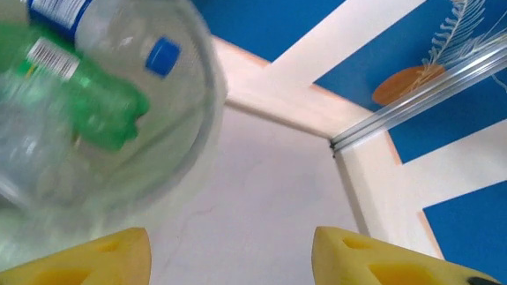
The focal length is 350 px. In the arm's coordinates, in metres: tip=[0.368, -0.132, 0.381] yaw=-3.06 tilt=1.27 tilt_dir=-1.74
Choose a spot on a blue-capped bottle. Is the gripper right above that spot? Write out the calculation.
Blue-capped bottle: at (102, 14)
Where the gripper would land: below the image
Gap right in the image ≈ -0.045 m
Gap up in the image ≈ 0.191 m
Image right, in the arm's axes = (cos(yaw), sin(yaw)) = (cos(-3.06), sin(-3.06)) = (-0.997, -0.082)
Image up, in the arm's axes = (-sin(yaw), cos(yaw)) = (0.082, -0.997)
Move = gap right × image right + gap up × image up = -0.045 × (-0.997, -0.082) + 0.191 × (0.082, -0.997) = (0.061, -0.187) m
Target = tip + move = (0.368, -0.132) + (0.061, -0.187) = (0.429, -0.319) m
Length of the move = √(0.061² + (-0.187)²) = 0.197 m
Lined up (within 0.02 m)? 0.197 ≥ 0.02, so no
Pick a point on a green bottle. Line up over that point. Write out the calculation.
Green bottle: at (76, 86)
Where the gripper would land: below the image
Gap right in the image ≈ -0.039 m
Gap up in the image ≈ 0.151 m
Image right, in the arm's axes = (cos(yaw), sin(yaw)) = (cos(-3.06), sin(-3.06)) = (-0.997, -0.082)
Image up, in the arm's axes = (-sin(yaw), cos(yaw)) = (0.082, -0.997)
Move = gap right × image right + gap up × image up = -0.039 × (-0.997, -0.082) + 0.151 × (0.082, -0.997) = (0.051, -0.147) m
Target = tip + move = (0.368, -0.132) + (0.051, -0.147) = (0.419, -0.279) m
Length of the move = √(0.051² + (-0.147)²) = 0.156 m
Lined up already (within 0.02 m)? 0.156 ≥ 0.02, so no
